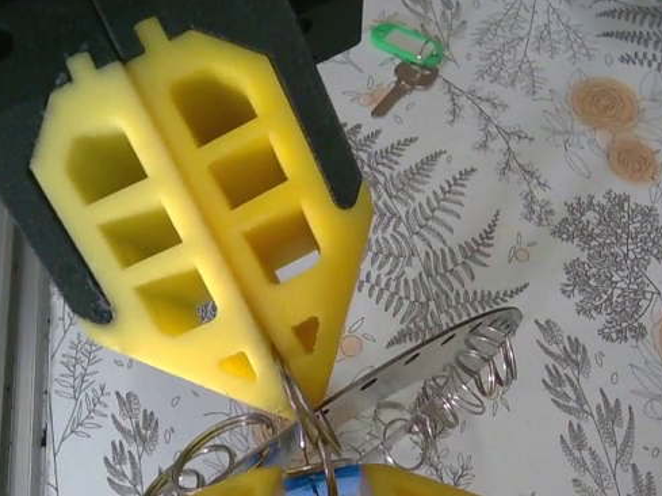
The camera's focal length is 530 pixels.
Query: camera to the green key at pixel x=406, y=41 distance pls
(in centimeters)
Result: Around 33.1 cm.
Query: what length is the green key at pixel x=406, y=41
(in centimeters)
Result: Roughly 4.9 cm at its longest.
